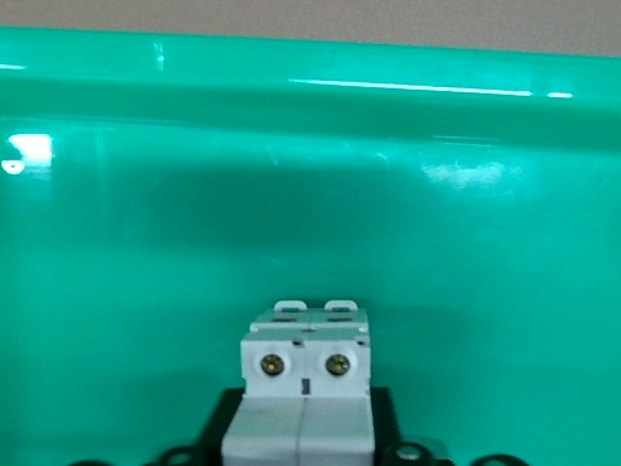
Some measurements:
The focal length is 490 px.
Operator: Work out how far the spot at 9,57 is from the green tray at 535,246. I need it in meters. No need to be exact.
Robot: about 0.18 meters
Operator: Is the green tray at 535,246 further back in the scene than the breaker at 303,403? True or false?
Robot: true
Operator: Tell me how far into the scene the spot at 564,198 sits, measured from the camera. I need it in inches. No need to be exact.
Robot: about 6 inches
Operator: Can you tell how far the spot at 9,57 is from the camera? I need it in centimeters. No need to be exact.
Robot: about 15 centimeters
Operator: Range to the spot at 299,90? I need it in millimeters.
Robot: about 143 millimeters
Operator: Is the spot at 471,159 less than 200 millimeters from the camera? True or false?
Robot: true
